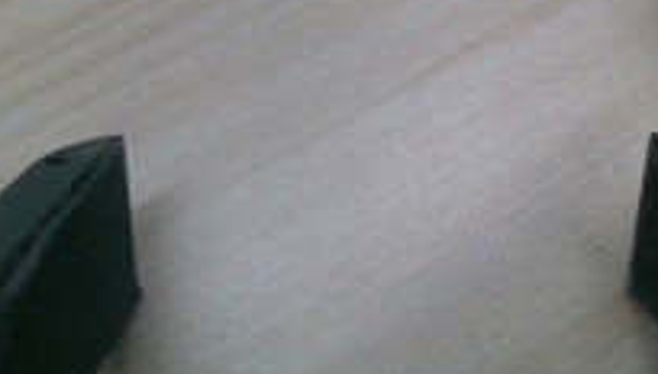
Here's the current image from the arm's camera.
Checking: how far is pixel <530, 211> from my camera right now? Depth: 11.2 centimetres.
Can you tell how far pixel <33, 224> is from the camera? Looks like 7.0 centimetres.
Which object lies further away from the lens, pixel <75, 324> or pixel <553, 295>? Pixel <553, 295> is the farther one.
Depth reading at pixel <630, 27>? It's about 12.5 centimetres away.
Which is closer to the camera if you compare pixel <601, 56> and pixel <17, 327>? pixel <17, 327>
